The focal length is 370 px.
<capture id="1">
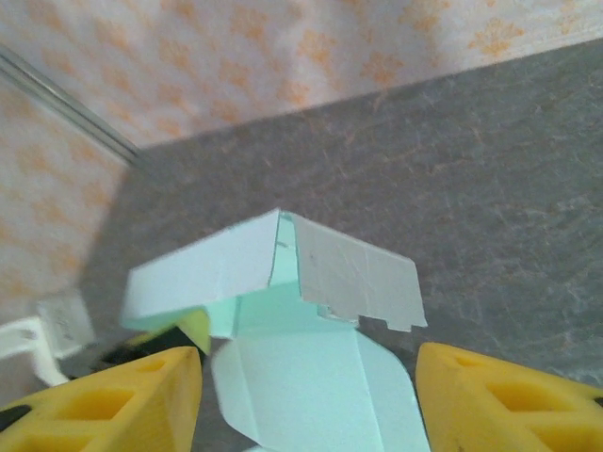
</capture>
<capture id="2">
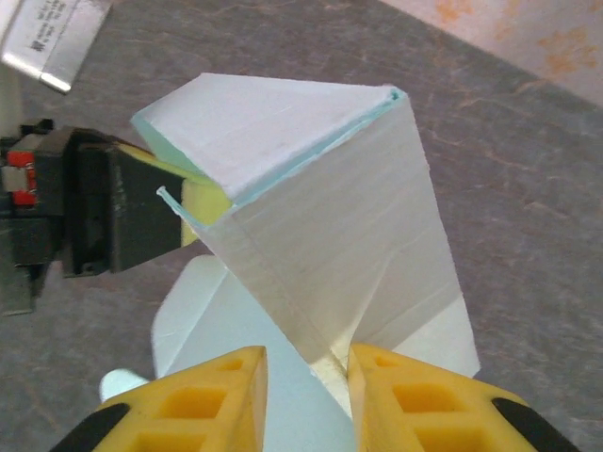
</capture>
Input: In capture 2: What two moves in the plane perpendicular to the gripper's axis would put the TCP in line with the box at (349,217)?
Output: 0.4 in right and 1.4 in up
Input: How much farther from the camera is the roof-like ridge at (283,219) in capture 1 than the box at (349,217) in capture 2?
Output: 3.1 in
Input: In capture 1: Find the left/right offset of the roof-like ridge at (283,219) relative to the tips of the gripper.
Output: 0.4 in left
